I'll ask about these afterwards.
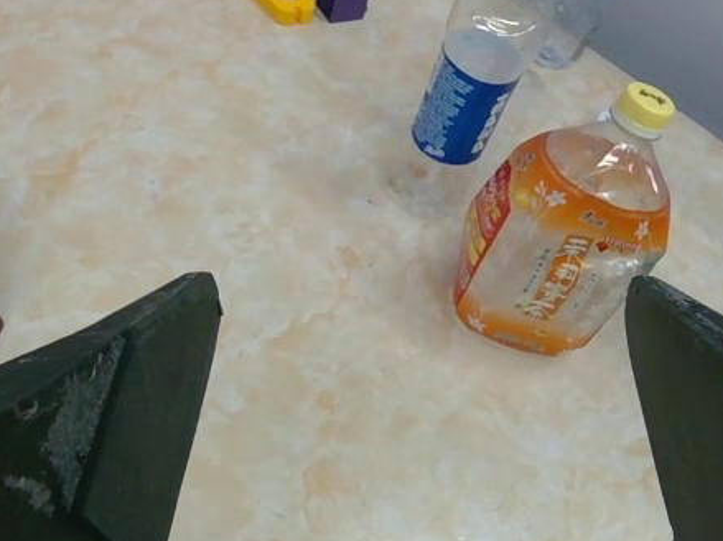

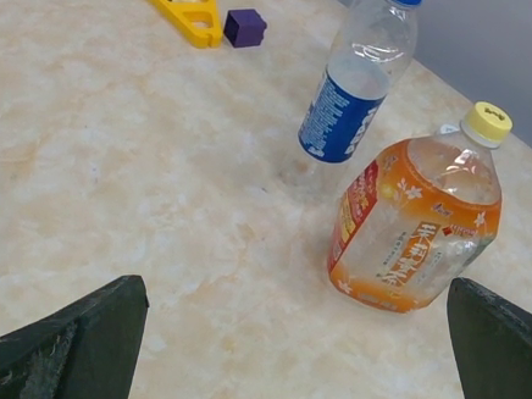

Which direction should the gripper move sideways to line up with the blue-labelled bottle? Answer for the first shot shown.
right
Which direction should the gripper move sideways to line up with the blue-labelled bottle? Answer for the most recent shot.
right
